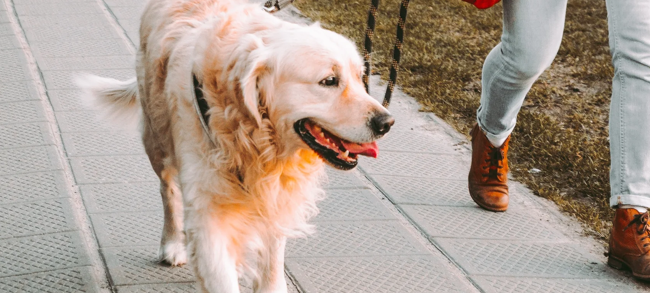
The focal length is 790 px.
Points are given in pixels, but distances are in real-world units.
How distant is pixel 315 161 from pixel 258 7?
2.07 feet

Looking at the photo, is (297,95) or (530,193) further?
(530,193)

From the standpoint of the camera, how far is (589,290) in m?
3.33

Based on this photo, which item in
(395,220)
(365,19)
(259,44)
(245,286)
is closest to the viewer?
(259,44)

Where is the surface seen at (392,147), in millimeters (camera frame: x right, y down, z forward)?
(402, 7, 4748)

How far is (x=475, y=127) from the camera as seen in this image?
4140 mm

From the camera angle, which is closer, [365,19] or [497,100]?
[497,100]

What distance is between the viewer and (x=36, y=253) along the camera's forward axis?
326 cm

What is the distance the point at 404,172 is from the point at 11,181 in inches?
81.4

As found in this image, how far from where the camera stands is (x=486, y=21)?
7469mm

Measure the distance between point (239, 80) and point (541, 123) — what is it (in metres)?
3.11

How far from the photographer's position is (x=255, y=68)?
95.4 inches

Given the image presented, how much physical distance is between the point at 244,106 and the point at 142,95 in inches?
36.5

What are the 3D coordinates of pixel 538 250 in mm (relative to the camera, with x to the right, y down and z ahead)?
(982, 476, 3657)

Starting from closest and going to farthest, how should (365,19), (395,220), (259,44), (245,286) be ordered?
(259,44), (245,286), (395,220), (365,19)

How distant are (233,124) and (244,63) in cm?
21

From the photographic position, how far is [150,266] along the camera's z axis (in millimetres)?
3263

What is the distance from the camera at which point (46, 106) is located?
4.83 meters

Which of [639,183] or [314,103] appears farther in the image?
[639,183]

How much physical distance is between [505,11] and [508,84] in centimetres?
35

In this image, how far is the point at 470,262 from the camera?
347cm

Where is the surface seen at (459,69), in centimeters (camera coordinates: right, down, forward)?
(104, -60, 615)

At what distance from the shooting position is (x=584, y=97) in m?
5.75
